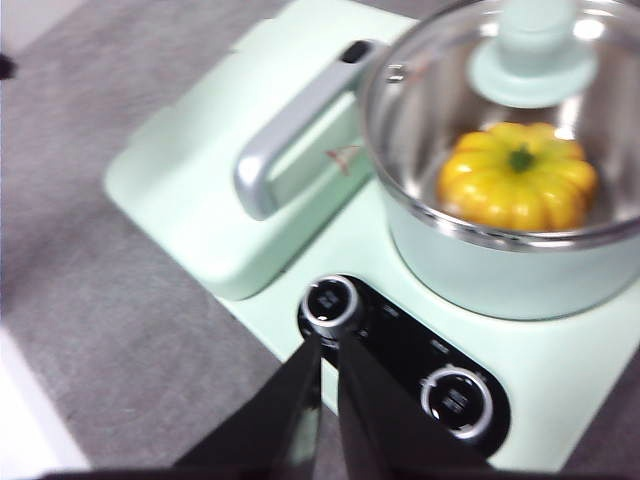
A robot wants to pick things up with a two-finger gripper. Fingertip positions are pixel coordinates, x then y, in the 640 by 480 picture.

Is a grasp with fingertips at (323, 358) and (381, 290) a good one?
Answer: No

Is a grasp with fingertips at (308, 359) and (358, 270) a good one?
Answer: No

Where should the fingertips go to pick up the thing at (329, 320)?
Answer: [[304, 280], [369, 349]]

